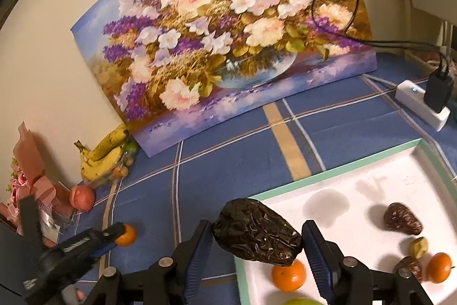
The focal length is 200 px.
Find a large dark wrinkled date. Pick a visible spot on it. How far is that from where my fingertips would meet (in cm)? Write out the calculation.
Where the fingertips would meet: pixel (257, 227), depth ≈ 12.9 cm
Large dark wrinkled date: pixel (256, 237), depth ≈ 10.4 cm
Ahead = object depth − fingertip depth = 10.4 − 12.9 = -2.5 cm
Right of the fingertips ≈ 0.0 cm
Down from the fingertips ≈ -0.2 cm
Distance = √(ahead² + right² + down²) = √((-2.5)² + 0.0² + (-0.2)²) = 2.5 cm
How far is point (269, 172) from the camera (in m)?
0.288
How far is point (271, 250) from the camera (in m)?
0.103
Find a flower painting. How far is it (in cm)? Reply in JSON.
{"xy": [224, 36], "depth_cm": 28.9}
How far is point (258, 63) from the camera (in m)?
0.331
